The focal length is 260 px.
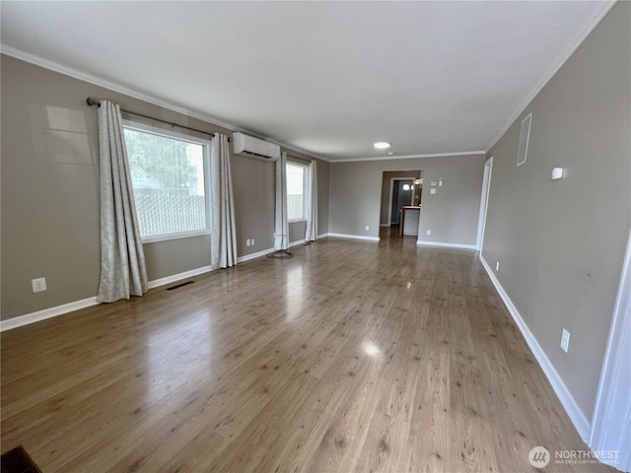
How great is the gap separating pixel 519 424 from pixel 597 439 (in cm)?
30

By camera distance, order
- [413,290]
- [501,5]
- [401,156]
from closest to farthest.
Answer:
[501,5] → [413,290] → [401,156]

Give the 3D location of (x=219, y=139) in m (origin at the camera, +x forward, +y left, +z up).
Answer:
(3.88, 1.44, 1.45)

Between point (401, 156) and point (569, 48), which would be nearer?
point (569, 48)

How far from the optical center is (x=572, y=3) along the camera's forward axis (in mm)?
1442

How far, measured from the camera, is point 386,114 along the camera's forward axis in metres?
3.40

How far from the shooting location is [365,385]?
66.3 inches

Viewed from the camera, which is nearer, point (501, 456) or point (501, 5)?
point (501, 456)

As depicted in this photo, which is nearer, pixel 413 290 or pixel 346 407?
pixel 346 407

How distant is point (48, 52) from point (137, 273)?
6.94 feet

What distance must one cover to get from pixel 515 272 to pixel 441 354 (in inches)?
55.3

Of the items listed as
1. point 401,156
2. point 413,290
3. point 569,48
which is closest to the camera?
point 569,48

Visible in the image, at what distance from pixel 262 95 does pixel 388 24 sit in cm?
162

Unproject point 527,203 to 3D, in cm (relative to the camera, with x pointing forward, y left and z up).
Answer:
(249, -204, 32)

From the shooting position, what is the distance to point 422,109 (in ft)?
10.5

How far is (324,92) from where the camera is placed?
2.73 meters

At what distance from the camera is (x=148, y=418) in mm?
1408

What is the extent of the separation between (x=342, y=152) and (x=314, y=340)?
5097mm

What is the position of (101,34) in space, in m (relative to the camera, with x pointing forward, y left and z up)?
(1.85, 1.53, 1.44)

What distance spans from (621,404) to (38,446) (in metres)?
2.69

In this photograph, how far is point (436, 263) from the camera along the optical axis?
190 inches

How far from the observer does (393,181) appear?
10.4 metres

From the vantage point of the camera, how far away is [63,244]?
250 centimetres
